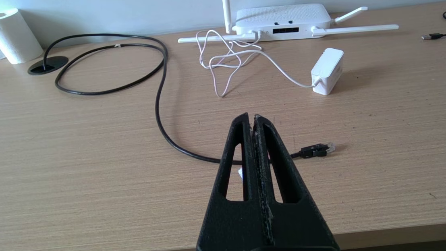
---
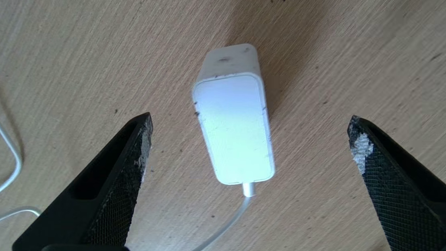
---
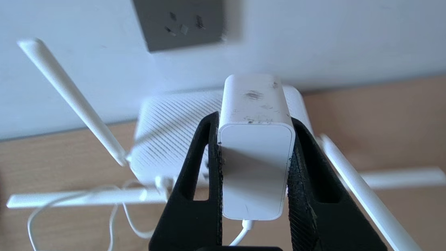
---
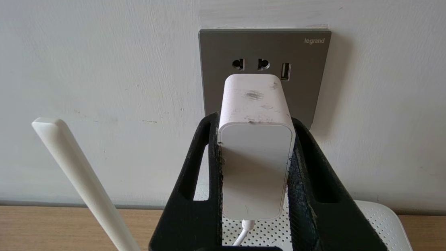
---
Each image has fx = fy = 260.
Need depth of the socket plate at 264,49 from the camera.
Roughly 17.0 cm.

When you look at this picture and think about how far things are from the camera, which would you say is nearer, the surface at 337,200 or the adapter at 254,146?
The surface at 337,200.

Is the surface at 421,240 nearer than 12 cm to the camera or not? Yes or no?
No.

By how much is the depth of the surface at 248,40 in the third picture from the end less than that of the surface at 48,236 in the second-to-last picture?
13.2 cm.

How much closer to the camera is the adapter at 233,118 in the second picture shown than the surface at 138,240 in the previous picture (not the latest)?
16.9 cm.

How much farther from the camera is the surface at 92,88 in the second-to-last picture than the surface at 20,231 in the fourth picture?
5.4 cm.

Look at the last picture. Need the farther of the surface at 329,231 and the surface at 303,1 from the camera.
The surface at 303,1.

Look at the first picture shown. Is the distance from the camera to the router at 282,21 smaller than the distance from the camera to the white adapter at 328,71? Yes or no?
No.

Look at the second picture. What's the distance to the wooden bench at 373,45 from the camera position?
Roughly 15.0 cm.

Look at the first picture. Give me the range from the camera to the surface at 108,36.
Roughly 69.5 cm.

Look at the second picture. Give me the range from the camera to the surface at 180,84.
Roughly 17.2 cm.

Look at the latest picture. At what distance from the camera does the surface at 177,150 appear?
Roughly 23.6 cm.

